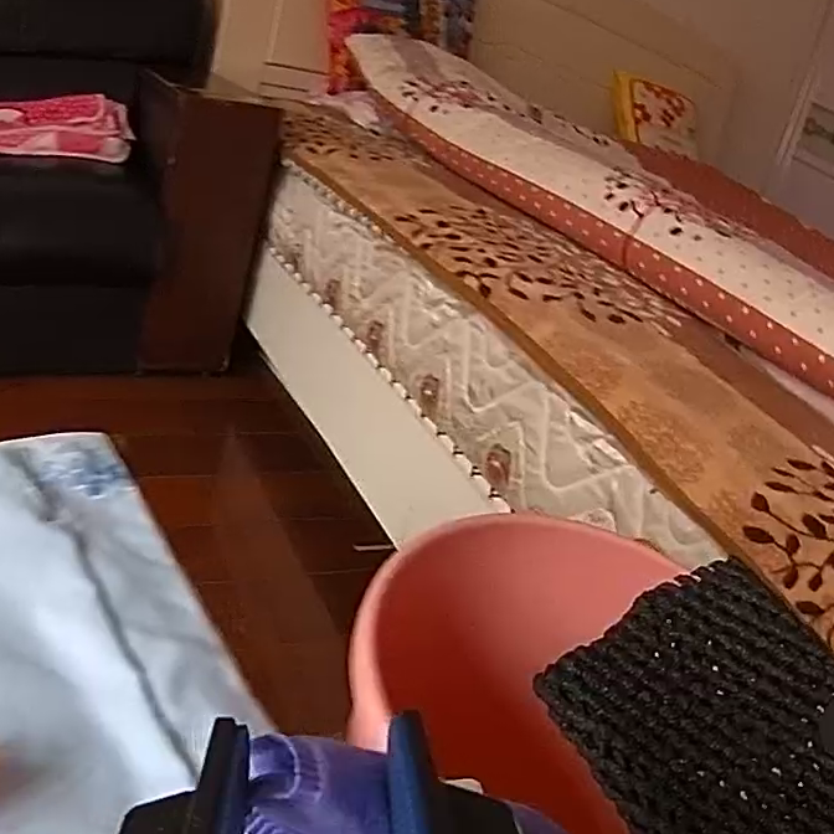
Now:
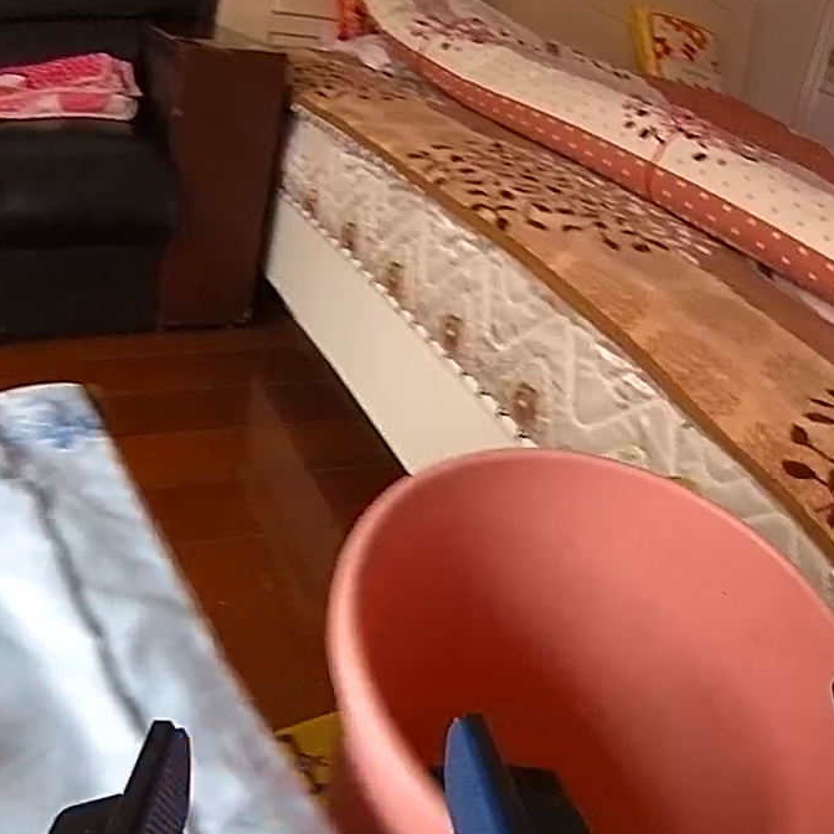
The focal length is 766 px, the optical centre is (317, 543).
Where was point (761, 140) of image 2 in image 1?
[735, 215]
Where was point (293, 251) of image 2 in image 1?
[274, 303]
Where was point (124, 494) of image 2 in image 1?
[155, 541]
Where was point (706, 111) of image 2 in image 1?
[683, 182]
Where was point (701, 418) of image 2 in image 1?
[668, 485]
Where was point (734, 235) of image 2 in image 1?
[704, 308]
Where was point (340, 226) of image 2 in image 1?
[324, 282]
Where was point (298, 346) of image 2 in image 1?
[273, 397]
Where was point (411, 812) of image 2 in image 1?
hidden
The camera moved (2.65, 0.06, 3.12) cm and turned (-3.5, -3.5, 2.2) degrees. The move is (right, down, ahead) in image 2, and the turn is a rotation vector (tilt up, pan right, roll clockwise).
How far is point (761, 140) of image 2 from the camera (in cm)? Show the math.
Match in image 1: (735, 215)
Lens distortion: too large to triangulate
Depth by eye ≈ 128.5 cm
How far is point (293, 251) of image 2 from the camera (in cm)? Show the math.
Match in image 1: (274, 303)
Lens distortion: too large to triangulate
Depth by eye ≈ 124.4 cm
